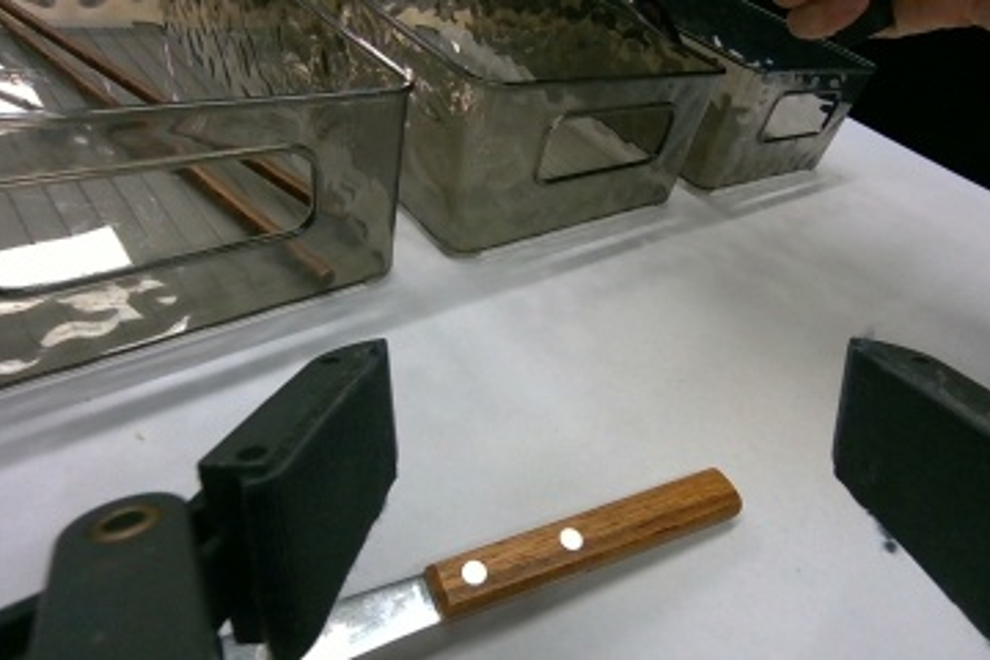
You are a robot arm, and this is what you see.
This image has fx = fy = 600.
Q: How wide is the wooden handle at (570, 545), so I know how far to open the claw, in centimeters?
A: 1.5 centimeters.
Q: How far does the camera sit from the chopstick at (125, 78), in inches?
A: 9.9 inches.
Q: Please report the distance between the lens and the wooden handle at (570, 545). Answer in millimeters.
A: 154 millimeters.
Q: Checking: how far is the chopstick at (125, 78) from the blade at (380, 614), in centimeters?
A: 25.6 centimeters.
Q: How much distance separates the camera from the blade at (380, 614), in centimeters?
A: 13.2 centimeters.
